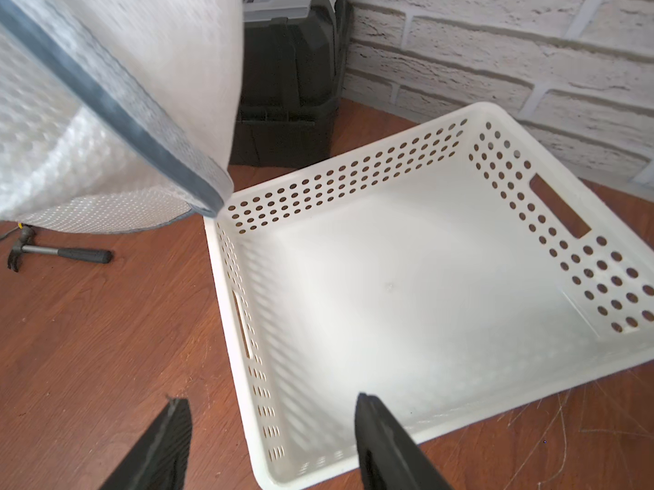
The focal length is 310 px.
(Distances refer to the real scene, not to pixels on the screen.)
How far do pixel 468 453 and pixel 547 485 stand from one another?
0.185 ft

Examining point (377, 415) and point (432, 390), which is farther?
point (432, 390)

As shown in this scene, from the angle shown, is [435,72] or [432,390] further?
[435,72]

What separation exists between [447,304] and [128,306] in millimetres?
372

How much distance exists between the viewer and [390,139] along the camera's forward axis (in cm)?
35.4

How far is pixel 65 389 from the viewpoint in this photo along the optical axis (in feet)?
1.015

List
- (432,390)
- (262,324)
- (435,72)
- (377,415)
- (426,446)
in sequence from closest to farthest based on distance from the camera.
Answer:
(377,415)
(426,446)
(432,390)
(262,324)
(435,72)

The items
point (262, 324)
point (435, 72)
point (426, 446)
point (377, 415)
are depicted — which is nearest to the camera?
point (377, 415)

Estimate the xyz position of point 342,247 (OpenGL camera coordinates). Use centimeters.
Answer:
(1.5, -0.2, -38.0)

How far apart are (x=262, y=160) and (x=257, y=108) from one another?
9.1cm

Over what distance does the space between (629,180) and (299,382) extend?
1.474 ft

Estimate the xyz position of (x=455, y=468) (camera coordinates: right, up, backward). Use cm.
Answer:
(10.3, -17.4, -28.3)

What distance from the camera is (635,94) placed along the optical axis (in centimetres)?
37.6

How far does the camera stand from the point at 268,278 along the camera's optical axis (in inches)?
14.31

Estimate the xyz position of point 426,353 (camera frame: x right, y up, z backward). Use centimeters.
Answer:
(9.3, -9.9, -32.5)

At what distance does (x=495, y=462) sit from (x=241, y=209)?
0.318 m

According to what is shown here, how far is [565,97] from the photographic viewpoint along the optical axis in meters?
0.408

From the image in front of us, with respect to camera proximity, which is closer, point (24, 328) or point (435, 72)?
point (24, 328)

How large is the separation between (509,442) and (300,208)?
0.935ft

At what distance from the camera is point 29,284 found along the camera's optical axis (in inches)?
14.43

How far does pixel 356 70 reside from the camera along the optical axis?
51.5 centimetres

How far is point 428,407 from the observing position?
0.305 meters

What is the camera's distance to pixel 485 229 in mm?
383
